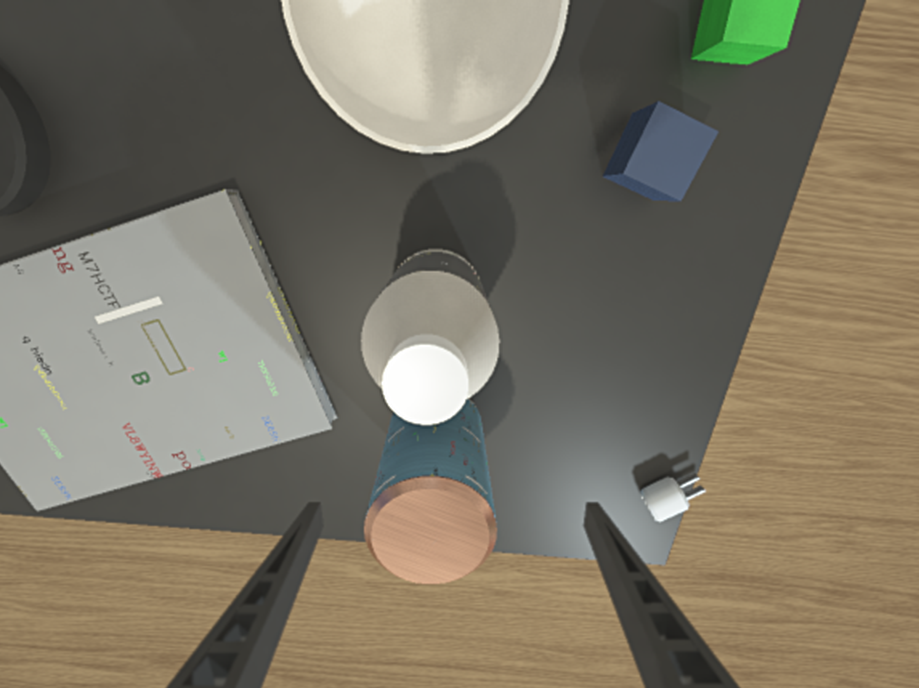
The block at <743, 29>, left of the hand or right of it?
right
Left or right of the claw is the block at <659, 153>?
right
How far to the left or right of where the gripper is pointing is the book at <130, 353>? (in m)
0.21 left
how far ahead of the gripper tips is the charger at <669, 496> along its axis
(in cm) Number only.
20
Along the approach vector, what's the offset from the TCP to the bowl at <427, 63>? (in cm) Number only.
21
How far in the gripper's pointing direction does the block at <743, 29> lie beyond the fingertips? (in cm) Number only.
18
